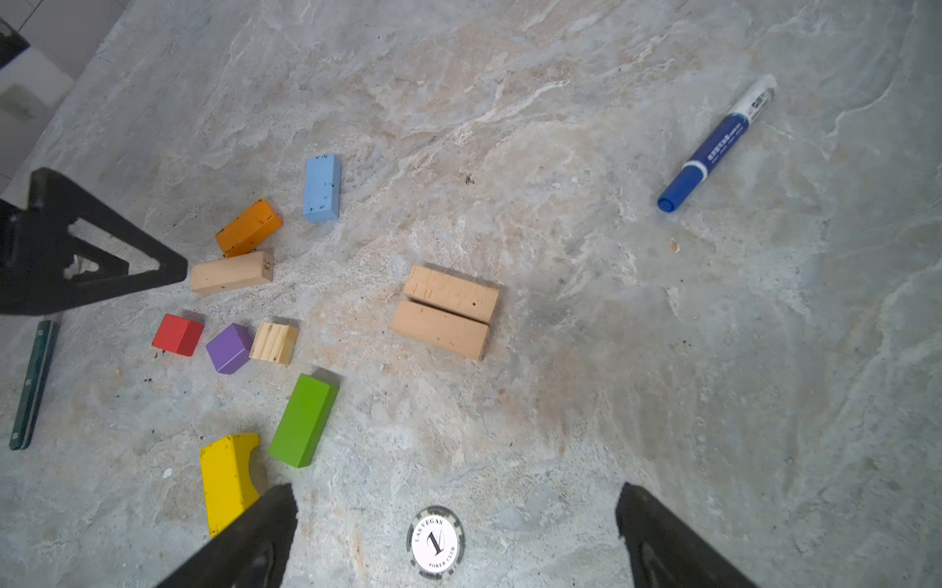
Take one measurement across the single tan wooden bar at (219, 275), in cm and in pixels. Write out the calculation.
Actual span ≈ 8.0 cm
Edge pixels: (190, 281), (273, 265)
Apparent span = √((273 - 190)² + (281 - 265)²) = 85 px
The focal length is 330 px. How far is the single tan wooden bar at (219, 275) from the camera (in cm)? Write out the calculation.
Depth = focal length × actual span / apparent span = 330 × 8.0 / 85 = 31.1 cm
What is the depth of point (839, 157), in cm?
25.2
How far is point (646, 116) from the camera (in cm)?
29.0
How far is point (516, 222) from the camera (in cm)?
28.4
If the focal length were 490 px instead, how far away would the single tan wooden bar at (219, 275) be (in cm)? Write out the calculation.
Depth = focal length × actual span / apparent span = 490 × 8.0 / 85 = 46.1 cm
